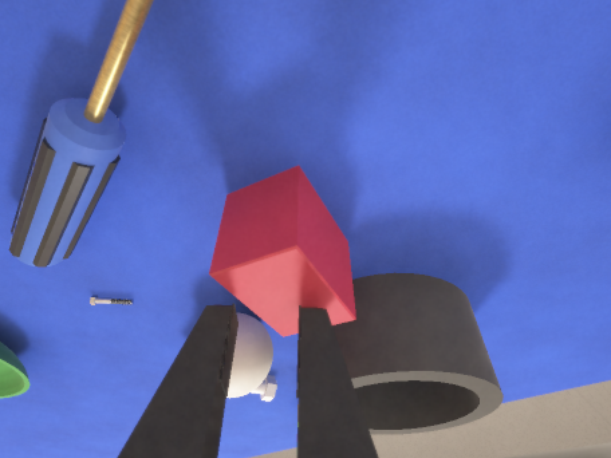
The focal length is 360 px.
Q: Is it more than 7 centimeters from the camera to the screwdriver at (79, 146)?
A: yes
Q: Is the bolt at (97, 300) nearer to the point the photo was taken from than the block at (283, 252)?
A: no
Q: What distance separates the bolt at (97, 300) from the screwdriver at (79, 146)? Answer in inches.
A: 4.7 inches
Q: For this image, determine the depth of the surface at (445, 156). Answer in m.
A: 0.126 meters
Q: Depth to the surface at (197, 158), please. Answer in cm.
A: 12.7 centimeters
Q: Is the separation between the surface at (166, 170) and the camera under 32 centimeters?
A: yes
